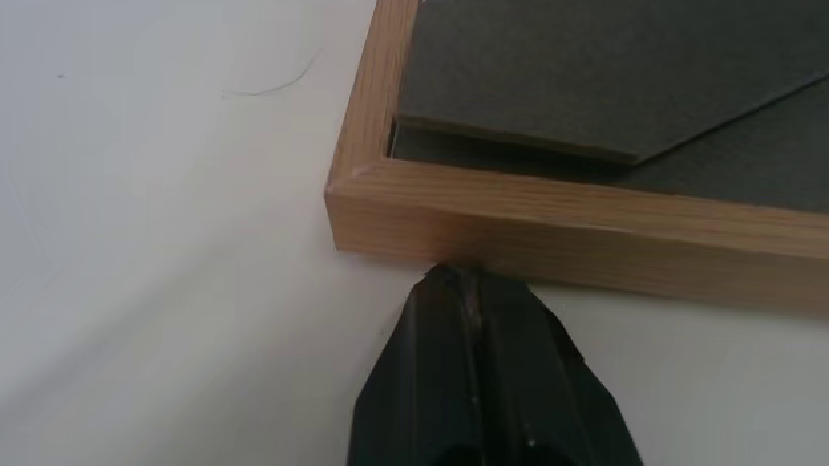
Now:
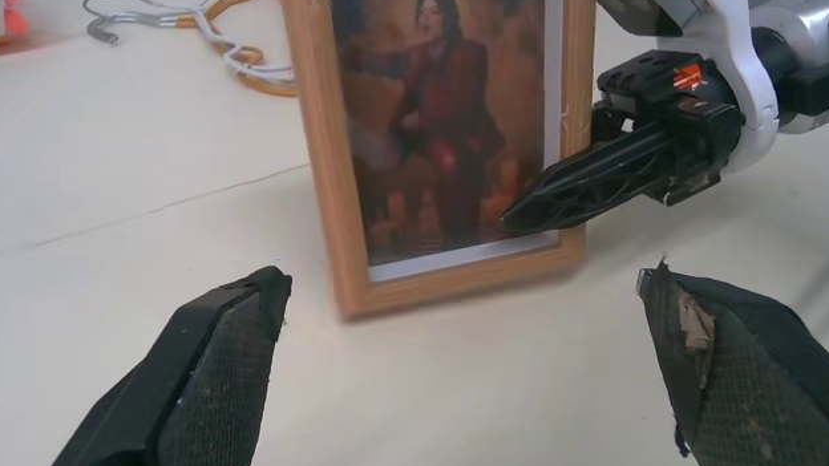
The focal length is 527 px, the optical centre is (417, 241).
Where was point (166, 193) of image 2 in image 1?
out of view
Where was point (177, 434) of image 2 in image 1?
on the gripper
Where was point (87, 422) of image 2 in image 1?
on the gripper
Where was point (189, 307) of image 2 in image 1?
on the gripper
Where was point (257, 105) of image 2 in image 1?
out of view
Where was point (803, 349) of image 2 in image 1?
on the gripper
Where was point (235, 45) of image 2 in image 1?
out of view
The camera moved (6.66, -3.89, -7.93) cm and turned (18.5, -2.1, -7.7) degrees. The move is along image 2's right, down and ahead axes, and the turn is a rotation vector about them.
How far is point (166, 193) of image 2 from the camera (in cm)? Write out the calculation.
Same point in image 1: out of view, so can't triangulate
Depth ≈ 27.0 cm
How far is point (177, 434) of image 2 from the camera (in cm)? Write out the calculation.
Same point in image 1: it moves with the camera, so can't triangulate
Depth ≈ 6.1 cm
